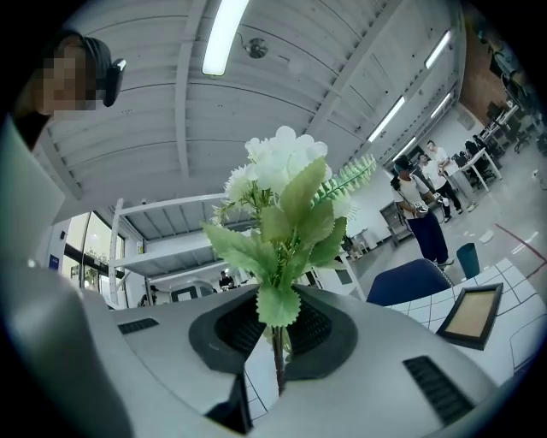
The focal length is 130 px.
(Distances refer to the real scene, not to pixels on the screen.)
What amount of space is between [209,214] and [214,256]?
1.442 feet

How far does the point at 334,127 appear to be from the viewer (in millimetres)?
2038

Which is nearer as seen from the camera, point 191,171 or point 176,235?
point 176,235

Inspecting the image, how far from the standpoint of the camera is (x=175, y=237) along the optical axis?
4.322 feet

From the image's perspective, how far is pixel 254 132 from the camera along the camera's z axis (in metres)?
1.70

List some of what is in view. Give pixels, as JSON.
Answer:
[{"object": "white blooms", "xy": [282, 167]}]

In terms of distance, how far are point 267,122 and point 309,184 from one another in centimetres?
208.6

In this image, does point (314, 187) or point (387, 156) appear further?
point (387, 156)

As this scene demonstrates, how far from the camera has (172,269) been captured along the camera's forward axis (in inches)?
41.81

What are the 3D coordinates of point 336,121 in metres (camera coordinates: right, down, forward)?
(1.147, -1.834, 1.938)

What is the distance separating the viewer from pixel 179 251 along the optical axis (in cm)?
75.7

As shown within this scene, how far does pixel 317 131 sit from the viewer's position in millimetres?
1841

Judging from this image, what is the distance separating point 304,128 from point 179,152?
196.7 centimetres

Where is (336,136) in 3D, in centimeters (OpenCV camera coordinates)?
(128.1, -174.5, 227.2)

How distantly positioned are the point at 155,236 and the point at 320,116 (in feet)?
9.27

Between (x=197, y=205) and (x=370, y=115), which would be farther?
(x=370, y=115)

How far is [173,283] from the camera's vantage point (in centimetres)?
84.2

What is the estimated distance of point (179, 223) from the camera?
3.942 feet
